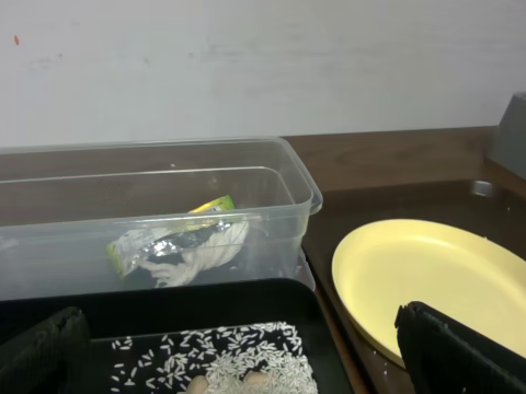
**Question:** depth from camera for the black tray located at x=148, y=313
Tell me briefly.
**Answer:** 265 millimeters.

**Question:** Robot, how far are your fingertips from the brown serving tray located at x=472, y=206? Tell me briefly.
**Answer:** The gap is 442 millimeters.

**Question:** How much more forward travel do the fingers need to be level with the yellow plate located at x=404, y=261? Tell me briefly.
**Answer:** 214 millimeters in the pointing direction.

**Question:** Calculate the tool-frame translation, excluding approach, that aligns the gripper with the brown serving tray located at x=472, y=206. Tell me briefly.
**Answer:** Go 284 millimeters right and 127 millimeters down.

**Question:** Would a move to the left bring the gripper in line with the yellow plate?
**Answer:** no

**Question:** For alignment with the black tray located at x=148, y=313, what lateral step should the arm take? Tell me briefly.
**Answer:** Roughly 68 millimeters left.

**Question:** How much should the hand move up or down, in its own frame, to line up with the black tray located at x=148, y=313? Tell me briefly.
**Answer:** It's 122 millimeters down in the gripper's frame.

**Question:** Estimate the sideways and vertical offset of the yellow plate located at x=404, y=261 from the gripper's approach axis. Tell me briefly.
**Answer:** The gripper should go 161 millimeters right and 136 millimeters down.

